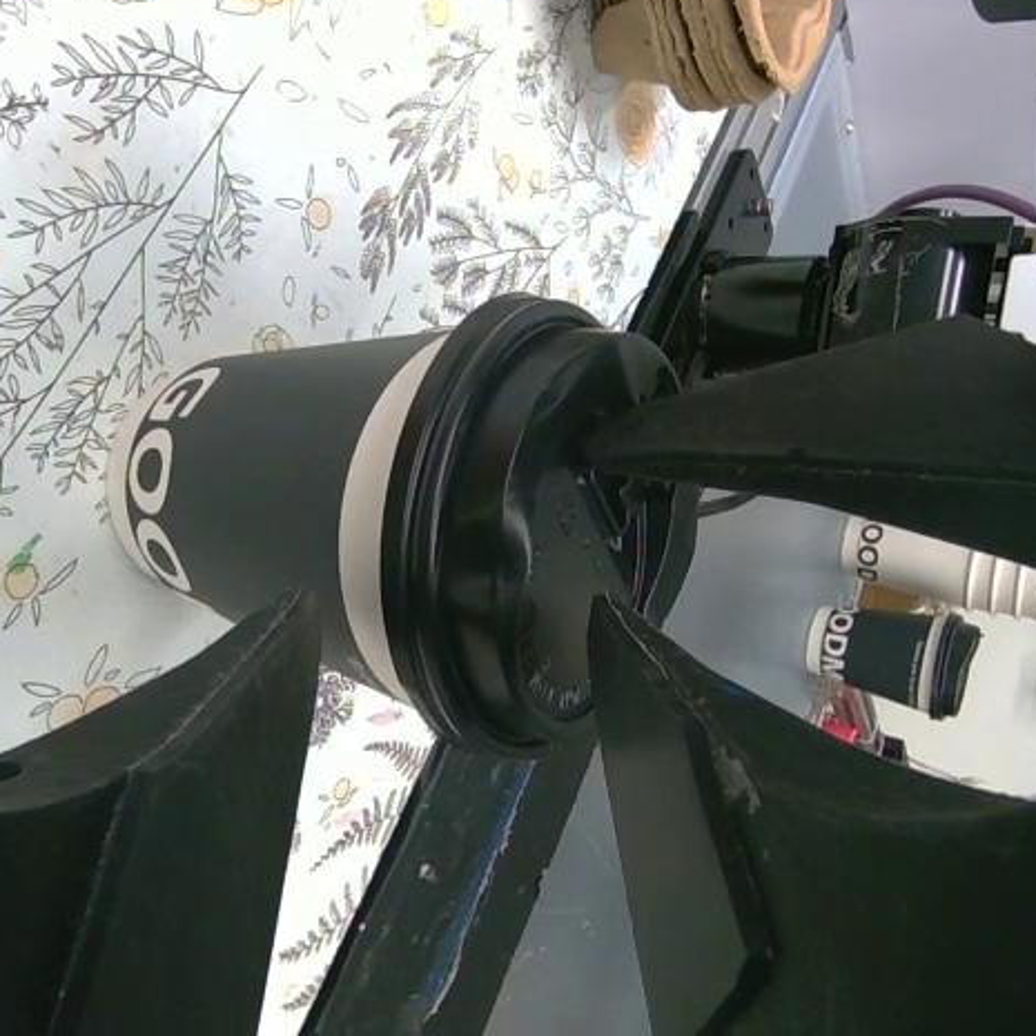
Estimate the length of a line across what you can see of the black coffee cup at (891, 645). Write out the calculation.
Actual size ≈ 7.1 cm
Edge pixels: (877, 695), (901, 613)
Apparent size = √((901 − 877)² + (695 − 613)²) = 85 px
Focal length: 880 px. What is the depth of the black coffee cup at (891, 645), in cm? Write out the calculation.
Distance from the camera = focal length × actual size ÷ apparent size = 880 × 7.1 ÷ 85 = 73.5 cm
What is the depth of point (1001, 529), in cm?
12.1
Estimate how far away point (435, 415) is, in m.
0.138
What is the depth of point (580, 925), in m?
0.469
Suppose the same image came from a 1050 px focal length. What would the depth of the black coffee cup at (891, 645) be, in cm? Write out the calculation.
Distance from the camera = focal length × actual size ÷ apparent size = 1050 × 7.1 ÷ 85 = 87.7 cm
